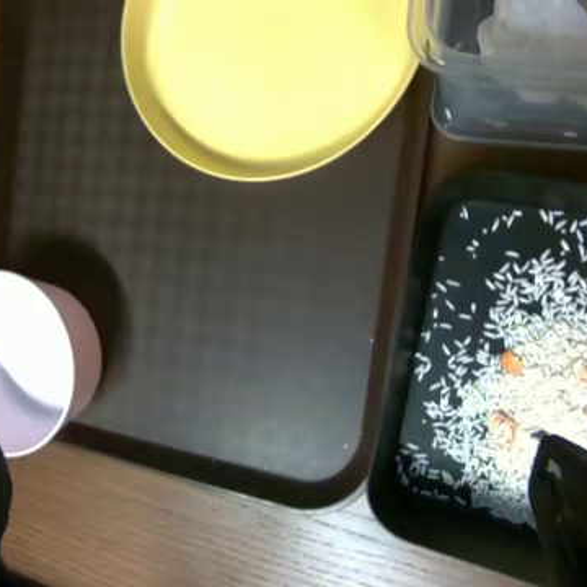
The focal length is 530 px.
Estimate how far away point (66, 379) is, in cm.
36.8
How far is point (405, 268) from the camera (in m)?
0.289
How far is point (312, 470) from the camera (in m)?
0.315
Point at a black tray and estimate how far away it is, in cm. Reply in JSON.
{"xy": [450, 529], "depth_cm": 28.3}
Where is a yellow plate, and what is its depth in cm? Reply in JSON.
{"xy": [269, 79], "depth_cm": 31.5}
